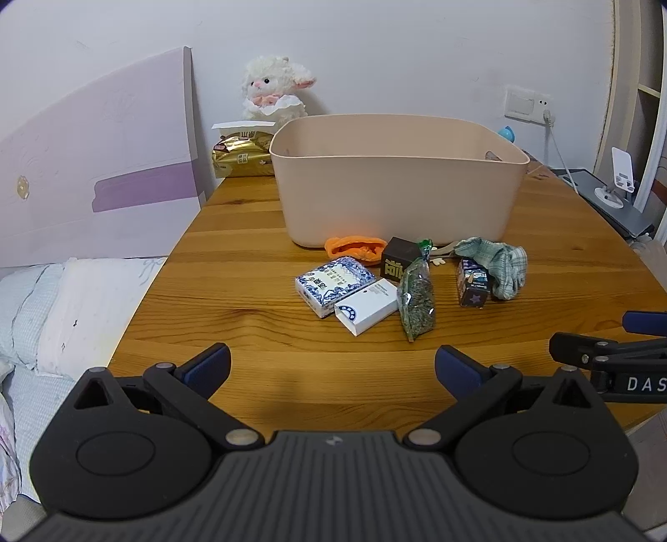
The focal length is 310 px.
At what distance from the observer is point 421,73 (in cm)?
60.0

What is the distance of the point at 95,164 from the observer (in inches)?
24.68

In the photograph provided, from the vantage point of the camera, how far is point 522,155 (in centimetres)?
29.6

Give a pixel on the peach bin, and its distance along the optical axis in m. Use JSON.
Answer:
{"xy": [396, 196], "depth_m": 0.305}

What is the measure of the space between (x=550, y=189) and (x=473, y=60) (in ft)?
1.183

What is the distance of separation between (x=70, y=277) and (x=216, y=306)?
0.848 m

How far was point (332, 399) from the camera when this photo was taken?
0.723 ft

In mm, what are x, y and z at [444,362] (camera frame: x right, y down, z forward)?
(47, 39, 124)

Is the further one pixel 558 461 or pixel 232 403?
pixel 232 403

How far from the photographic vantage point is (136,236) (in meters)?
0.743

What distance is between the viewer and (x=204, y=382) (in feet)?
0.359

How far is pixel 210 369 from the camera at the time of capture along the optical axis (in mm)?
116

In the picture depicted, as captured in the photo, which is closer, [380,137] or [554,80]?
[380,137]

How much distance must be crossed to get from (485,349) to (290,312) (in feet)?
0.593

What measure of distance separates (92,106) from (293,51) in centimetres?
55.3

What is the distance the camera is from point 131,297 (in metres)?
0.670

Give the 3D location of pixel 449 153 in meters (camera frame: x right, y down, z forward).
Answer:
(0.185, -0.191, 0.455)

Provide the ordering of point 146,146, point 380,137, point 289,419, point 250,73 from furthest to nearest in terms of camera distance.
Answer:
point 146,146
point 250,73
point 380,137
point 289,419
